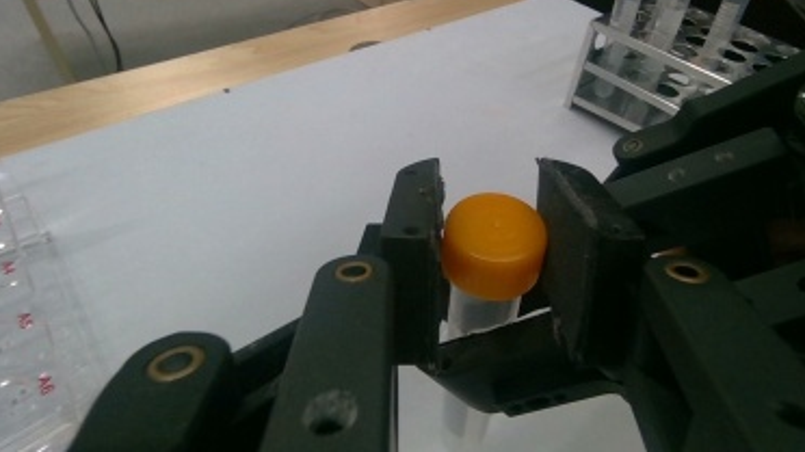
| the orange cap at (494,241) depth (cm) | 8 |
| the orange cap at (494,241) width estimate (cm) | 2 |
